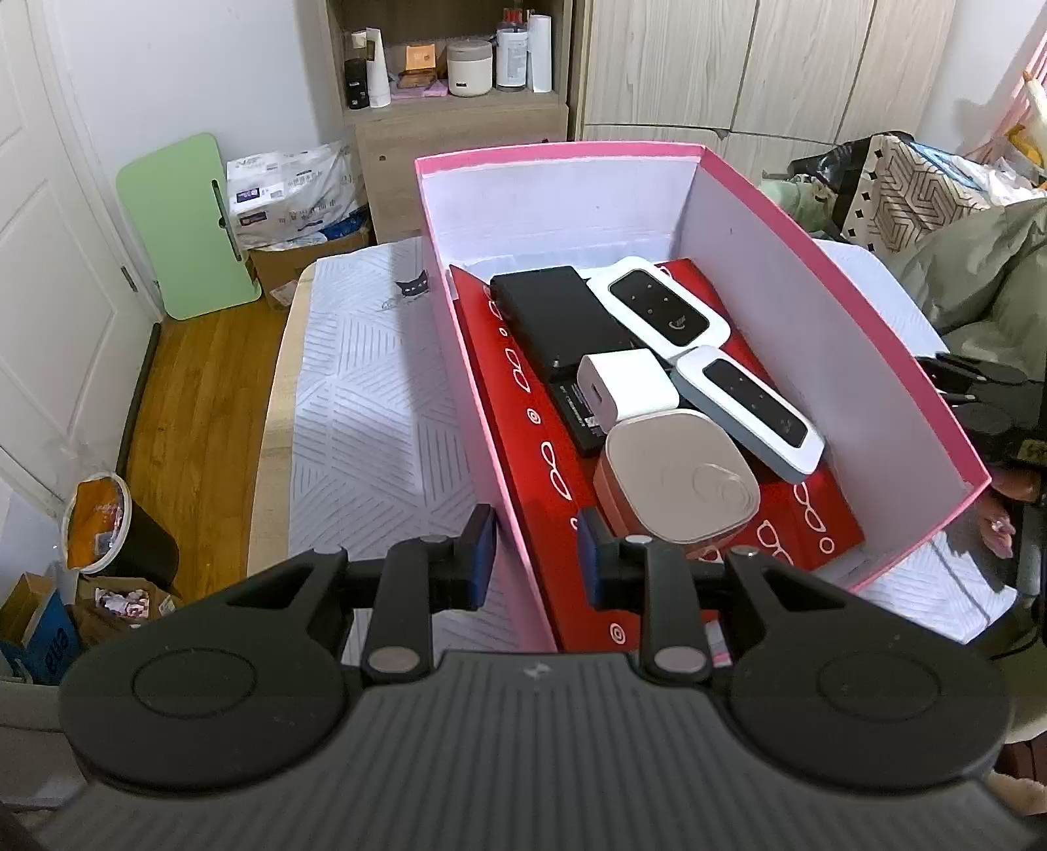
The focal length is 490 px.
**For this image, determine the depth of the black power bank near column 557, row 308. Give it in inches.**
~11.9 inches.

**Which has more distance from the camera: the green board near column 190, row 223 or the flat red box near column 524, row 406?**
The green board.

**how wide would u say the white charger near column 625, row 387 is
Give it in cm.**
~4.7 centimeters.

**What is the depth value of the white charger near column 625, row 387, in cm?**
~25.5 centimeters.

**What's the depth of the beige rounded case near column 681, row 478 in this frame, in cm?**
~22.4 centimeters.

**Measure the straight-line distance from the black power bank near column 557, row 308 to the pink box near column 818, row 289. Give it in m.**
~0.161 meters.

